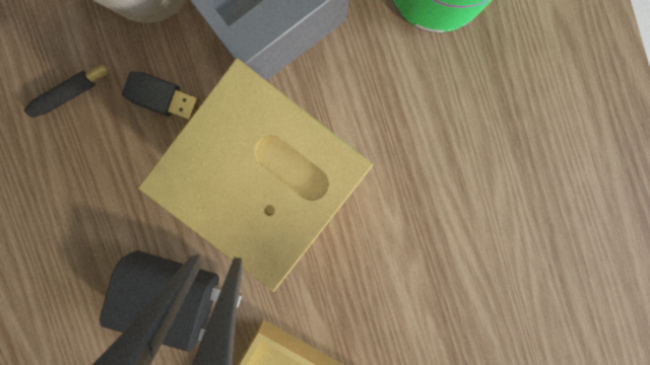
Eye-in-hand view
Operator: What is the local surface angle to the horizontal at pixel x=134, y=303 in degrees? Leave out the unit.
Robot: 0
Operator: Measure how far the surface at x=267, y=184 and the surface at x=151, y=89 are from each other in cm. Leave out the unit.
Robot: 9.8
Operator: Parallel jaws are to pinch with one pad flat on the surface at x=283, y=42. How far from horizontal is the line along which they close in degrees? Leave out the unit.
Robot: 1
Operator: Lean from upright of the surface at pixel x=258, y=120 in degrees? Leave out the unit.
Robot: 90
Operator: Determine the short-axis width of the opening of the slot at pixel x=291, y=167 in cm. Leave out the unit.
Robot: 1.3
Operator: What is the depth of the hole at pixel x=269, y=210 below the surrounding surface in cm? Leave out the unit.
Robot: 0.5
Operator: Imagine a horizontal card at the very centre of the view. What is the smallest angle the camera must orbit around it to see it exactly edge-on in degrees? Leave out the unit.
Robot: 88
